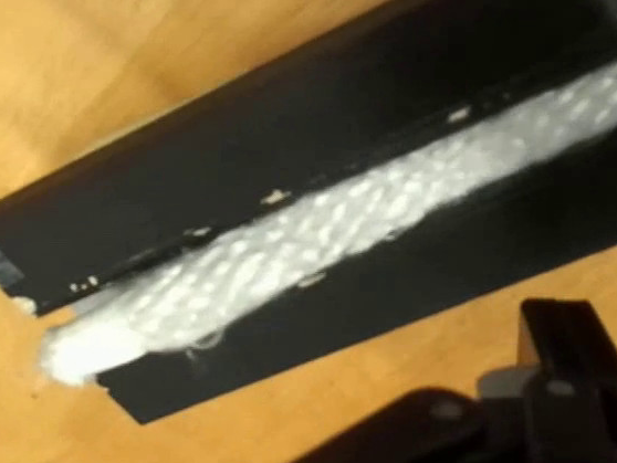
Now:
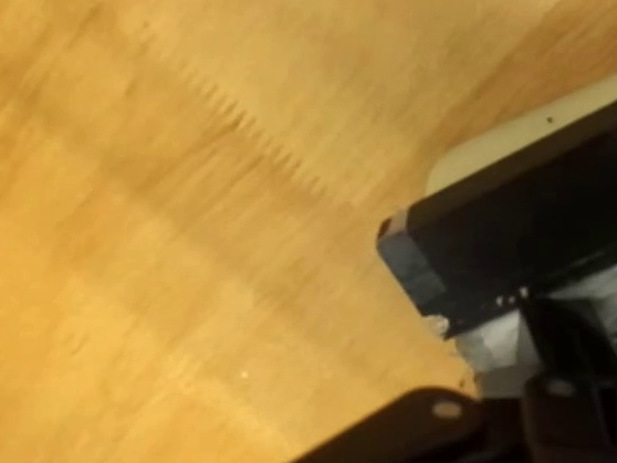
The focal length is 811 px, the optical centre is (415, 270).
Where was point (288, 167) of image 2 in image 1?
out of view
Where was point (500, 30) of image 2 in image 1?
[113, 43]
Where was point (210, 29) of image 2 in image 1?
out of view
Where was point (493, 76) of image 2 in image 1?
[115, 83]
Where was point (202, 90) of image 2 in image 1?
out of view
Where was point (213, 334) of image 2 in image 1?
out of view
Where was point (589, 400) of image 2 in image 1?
on the gripper
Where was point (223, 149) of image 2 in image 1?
out of view
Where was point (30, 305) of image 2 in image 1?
out of view
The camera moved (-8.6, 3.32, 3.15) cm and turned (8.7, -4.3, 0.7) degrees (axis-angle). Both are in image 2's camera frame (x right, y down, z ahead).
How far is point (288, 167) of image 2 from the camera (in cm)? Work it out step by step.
In image 1: out of view, so can't triangulate
Depth ≈ 22.0 cm
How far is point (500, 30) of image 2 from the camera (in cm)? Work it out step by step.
In image 1: (113, 43)
Lens distortion: small
Corrected for the turn = (113, 43) rotated by (-8.7, 4.3, -0.7) degrees = (186, 178)
Shift in x = 186 − 500 = -314 px
Pixels from centre = 186 − 415 = -229 px
Depth = (focal length × move right − pixels from centre × move ahead) / shift = (811 × (-8.6) − (-229) × 3.15) / (-314) = (-6974.6 − (-721.35)) / (-314) = -6253.25 / (-314) = 19.9 cm
